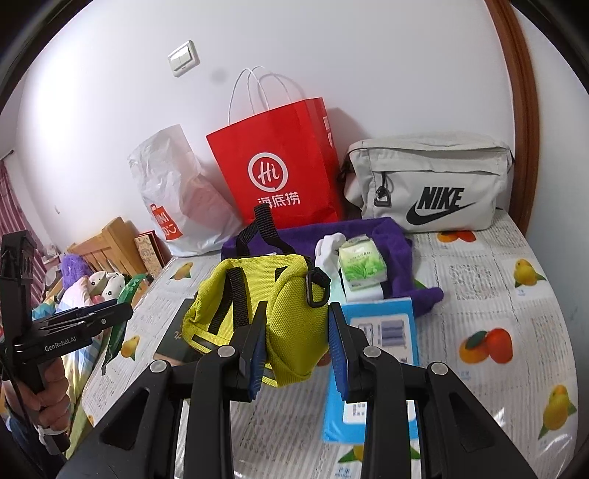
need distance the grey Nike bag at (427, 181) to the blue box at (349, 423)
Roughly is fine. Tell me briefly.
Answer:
Around 37 cm.
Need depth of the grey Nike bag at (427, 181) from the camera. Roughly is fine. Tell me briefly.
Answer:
34 cm from the camera.
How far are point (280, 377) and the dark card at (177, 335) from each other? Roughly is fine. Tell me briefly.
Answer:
Around 25 cm, point to point.
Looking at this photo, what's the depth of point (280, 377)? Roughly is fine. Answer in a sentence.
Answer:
It's roughly 10 cm from the lens.
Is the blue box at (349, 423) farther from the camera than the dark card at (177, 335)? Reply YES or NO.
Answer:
NO.
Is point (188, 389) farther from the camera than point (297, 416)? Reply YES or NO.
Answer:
NO.
